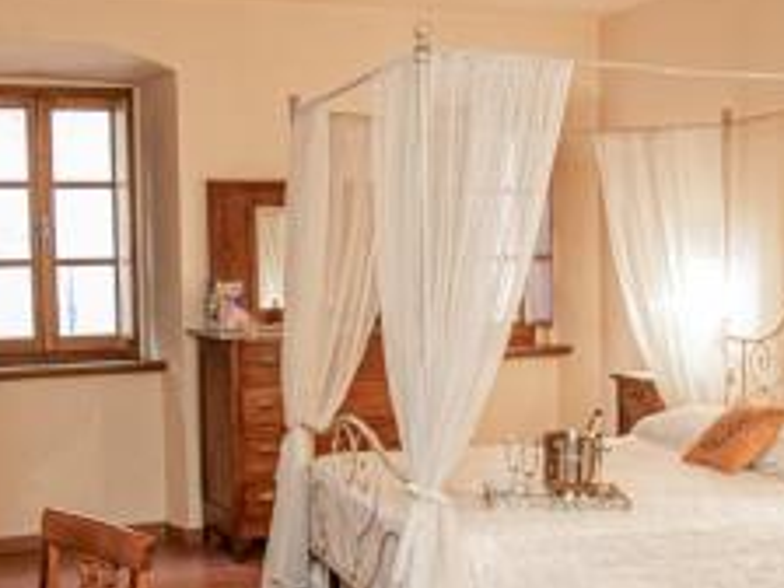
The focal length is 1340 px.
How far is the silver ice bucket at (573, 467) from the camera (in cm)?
477.7
